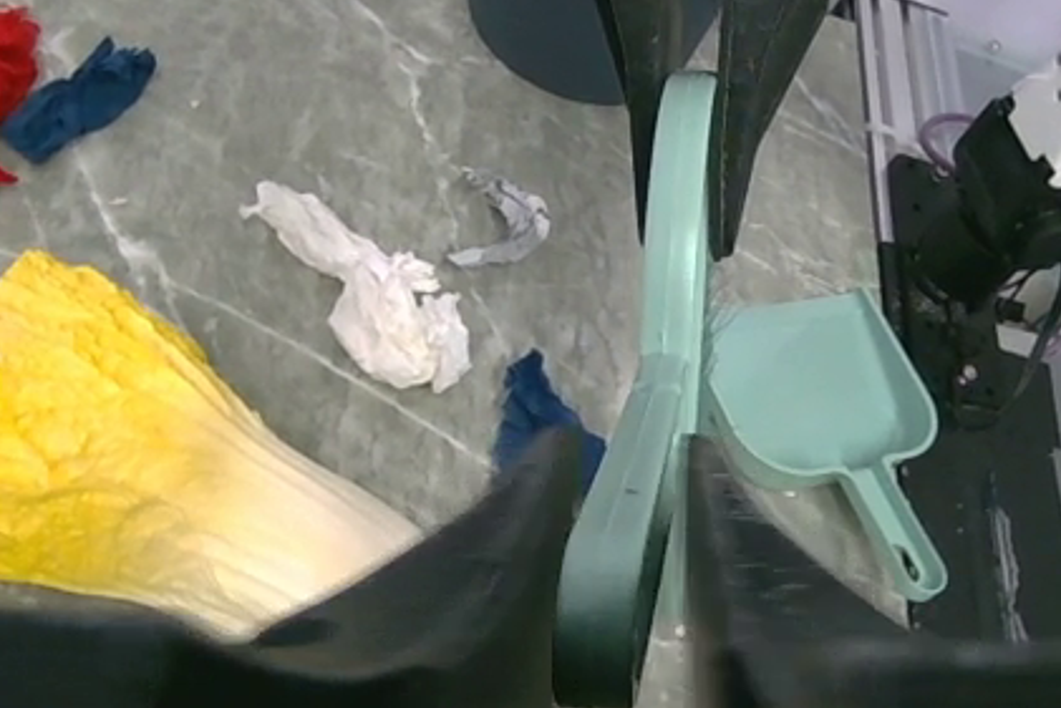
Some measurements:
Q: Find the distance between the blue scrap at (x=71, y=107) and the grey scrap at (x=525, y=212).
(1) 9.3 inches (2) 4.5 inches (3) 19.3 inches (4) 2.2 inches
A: 1
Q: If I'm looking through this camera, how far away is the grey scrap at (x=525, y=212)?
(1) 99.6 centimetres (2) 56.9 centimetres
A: 2
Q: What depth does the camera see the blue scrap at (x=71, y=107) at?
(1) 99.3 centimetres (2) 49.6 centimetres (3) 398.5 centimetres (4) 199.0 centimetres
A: 2
